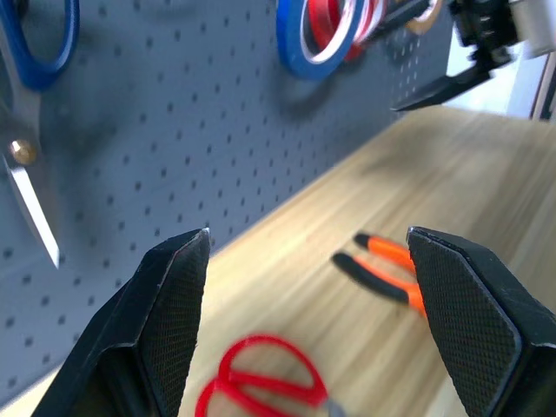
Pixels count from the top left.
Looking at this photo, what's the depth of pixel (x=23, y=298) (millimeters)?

It's about 260 millimeters away.

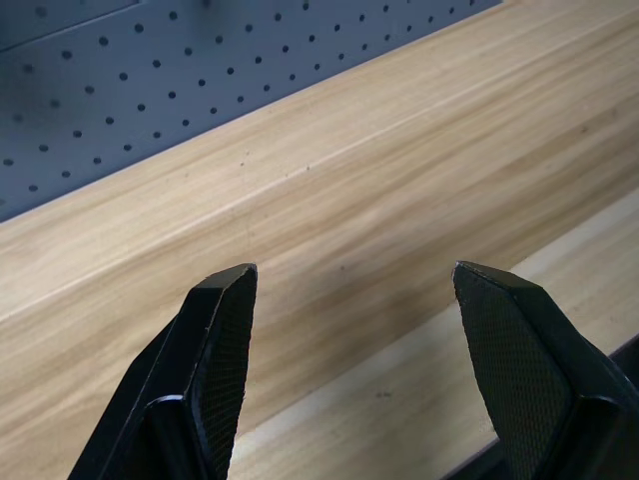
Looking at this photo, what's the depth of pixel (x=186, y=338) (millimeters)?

It's about 69 millimeters away.

